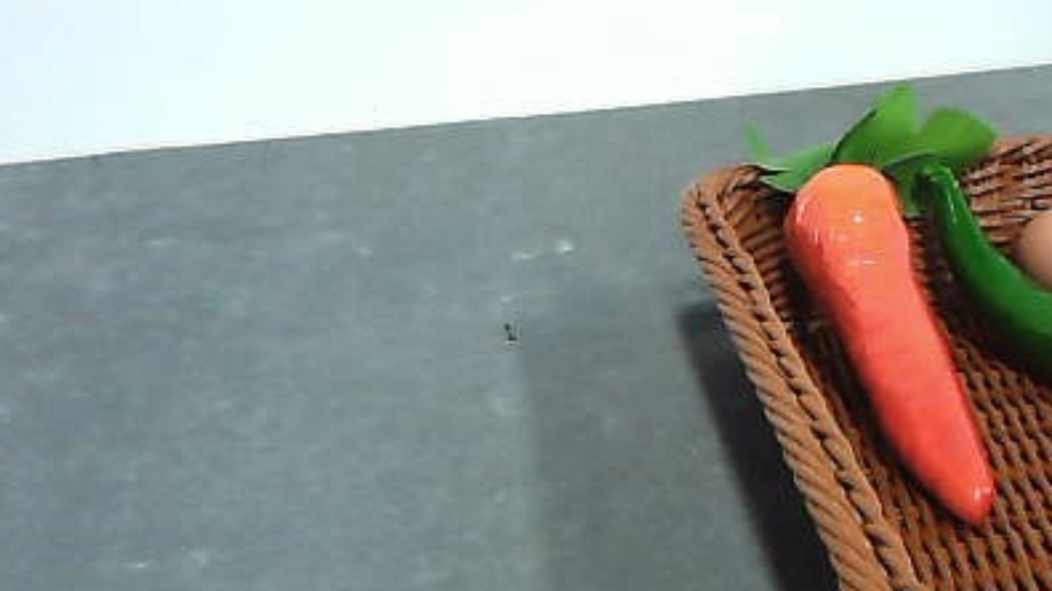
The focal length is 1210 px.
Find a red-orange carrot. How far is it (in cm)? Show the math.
Position in the image: (848, 232)
Edge pixels: (853, 362), (943, 330)
Apparent span = sqrt((943 - 853)^2 + (362 - 330)^2) = 96 px
Real span: about 2.9 cm
Depth = focal length * real span / apparent span = 1210 * 2.9 / 96 = 36.6 cm
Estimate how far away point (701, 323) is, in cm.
48.2
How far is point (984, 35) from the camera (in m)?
0.760
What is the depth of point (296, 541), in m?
0.370
